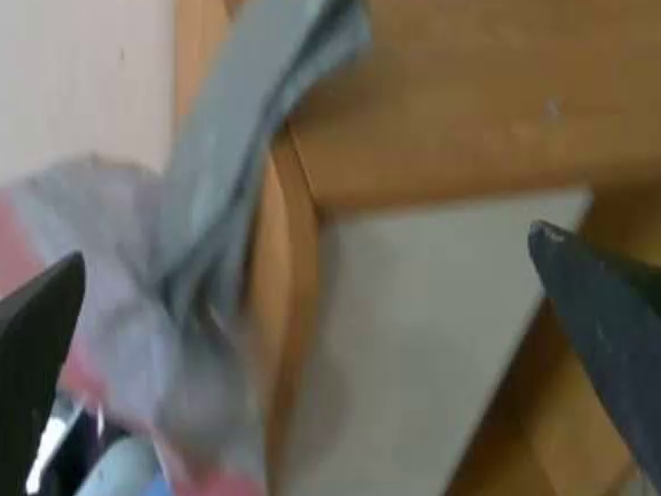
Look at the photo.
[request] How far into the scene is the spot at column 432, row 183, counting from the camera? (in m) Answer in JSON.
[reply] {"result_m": 0.261}
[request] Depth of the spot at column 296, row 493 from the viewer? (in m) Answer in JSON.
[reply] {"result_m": 0.385}
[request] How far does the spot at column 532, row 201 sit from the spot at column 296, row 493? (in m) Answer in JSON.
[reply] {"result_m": 0.212}
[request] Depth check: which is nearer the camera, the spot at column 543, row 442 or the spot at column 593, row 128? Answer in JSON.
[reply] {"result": "spot at column 593, row 128"}
